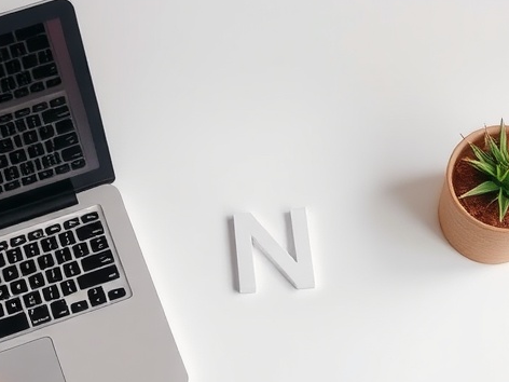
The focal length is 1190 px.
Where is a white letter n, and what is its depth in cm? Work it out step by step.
Pixel: (272, 249)
Opposite edges: (235, 241), (312, 260)
Span in pixels = √((312 − 235)² + (260 − 241)²) = 79 px
Real span ≈ 5.2 cm
Distance = focal length × real span / span in pixels = 1190 × 5.2 / 79 = 78.3 cm
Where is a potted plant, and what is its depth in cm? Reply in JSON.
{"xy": [499, 192], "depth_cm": 72.1}
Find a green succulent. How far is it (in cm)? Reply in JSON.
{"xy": [508, 172], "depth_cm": 71.4}
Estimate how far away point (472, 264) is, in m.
0.78
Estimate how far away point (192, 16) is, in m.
0.81
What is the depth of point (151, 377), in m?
0.75
